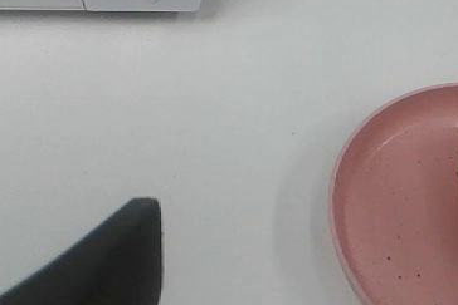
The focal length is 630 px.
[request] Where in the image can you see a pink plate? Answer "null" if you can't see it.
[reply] <404, 245>
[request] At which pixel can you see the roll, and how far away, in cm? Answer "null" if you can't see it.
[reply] null
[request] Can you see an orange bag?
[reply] no
